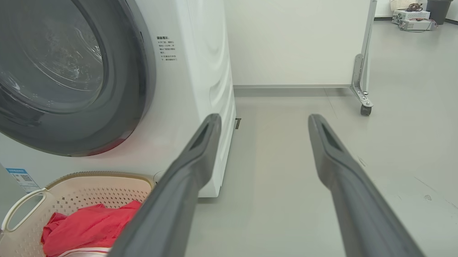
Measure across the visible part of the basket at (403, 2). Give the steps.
Real span: about 35.5 cm
Opposite edges: (390, 4), (417, 0)
Apparent span = sqrt((417 - 390)^2 + (4 - 0)^2) = 27 px
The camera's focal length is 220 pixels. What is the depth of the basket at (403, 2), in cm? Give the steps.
Distance = focal length * real span / apparent span = 220 * 35.5 / 27 = 289.3 cm
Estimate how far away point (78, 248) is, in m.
0.468
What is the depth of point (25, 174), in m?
0.615
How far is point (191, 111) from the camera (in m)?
0.484
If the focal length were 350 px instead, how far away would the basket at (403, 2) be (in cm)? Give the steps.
Distance = focal length * real span / apparent span = 350 * 35.5 / 27 = 460.2 cm
